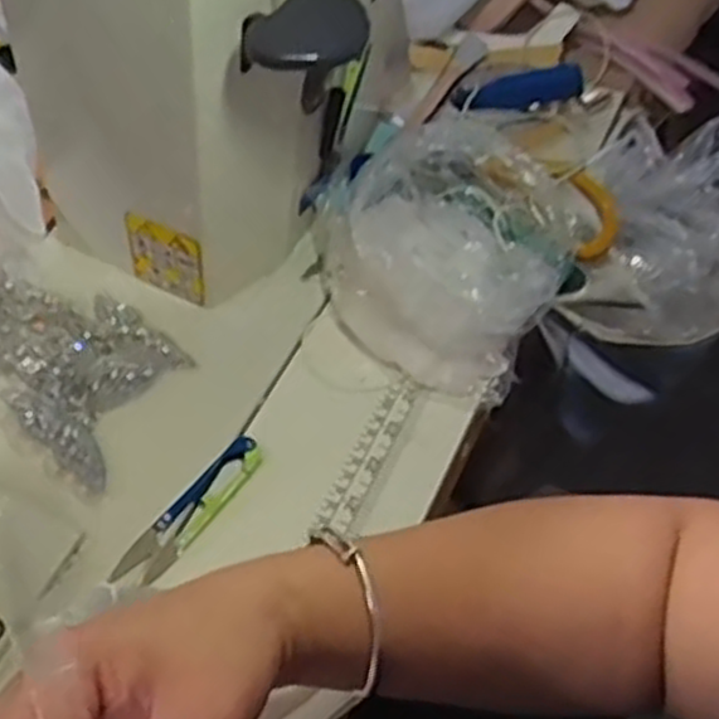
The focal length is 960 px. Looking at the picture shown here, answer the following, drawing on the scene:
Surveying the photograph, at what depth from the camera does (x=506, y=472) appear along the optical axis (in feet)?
2.379

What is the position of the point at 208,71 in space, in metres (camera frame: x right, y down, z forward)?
(-0.069, -0.132, 0.438)

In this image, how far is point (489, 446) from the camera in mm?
705

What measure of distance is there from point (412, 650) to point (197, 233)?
0.271 meters

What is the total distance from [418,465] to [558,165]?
0.811ft

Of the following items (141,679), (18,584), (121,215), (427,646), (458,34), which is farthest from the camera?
(458,34)

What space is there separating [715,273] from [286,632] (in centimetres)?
43.1

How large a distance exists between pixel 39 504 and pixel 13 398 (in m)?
0.058

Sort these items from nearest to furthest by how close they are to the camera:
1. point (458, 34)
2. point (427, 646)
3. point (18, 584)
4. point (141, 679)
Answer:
point (141, 679), point (427, 646), point (18, 584), point (458, 34)

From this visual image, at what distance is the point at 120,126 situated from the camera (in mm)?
483

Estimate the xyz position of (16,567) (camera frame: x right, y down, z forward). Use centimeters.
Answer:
(-16.9, 10.3, 47.1)

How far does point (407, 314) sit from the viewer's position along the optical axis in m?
0.532

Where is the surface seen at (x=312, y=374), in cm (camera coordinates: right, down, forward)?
(-2.7, 0.9, 55.4)

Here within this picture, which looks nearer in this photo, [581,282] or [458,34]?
[581,282]

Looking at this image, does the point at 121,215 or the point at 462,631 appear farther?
the point at 121,215

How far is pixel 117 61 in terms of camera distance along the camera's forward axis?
1.461 ft

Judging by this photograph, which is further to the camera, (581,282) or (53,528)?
(581,282)

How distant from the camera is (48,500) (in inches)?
19.59

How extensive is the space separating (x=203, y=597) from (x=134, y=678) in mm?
36

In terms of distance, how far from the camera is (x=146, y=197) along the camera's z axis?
1.702 ft

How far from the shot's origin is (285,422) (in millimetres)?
535

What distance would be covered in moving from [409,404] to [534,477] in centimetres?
22.8

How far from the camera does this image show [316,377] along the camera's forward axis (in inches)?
21.79
